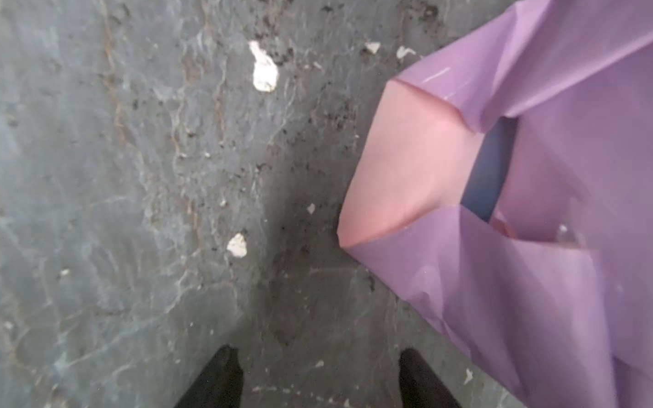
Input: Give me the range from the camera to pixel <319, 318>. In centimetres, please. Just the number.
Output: 12.6
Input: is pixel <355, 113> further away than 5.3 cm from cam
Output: Yes
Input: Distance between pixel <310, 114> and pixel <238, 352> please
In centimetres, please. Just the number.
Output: 8.3
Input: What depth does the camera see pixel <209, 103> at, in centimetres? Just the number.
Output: 8.5
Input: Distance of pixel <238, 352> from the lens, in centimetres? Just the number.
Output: 11.3
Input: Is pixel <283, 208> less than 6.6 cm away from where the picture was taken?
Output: No
